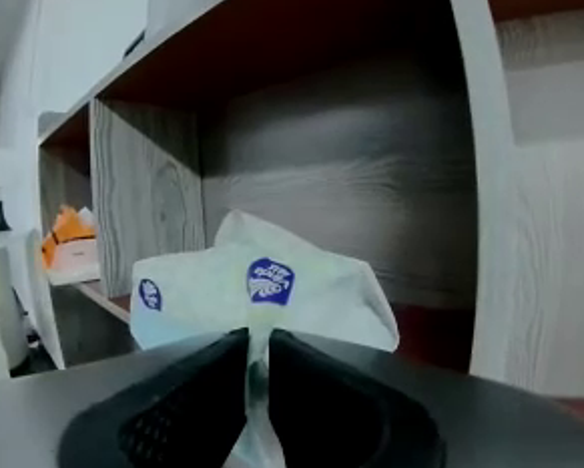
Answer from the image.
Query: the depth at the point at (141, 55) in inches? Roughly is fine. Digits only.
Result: 7
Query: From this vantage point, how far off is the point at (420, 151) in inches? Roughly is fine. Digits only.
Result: 8
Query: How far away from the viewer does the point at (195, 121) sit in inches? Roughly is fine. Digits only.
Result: 14
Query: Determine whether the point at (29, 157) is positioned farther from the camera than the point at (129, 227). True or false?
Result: True
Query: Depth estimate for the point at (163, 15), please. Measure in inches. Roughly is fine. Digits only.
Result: 8
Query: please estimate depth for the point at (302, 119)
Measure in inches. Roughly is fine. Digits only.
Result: 10
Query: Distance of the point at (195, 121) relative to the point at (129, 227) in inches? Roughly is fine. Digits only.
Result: 6
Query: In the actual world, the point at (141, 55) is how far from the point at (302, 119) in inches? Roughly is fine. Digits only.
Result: 6
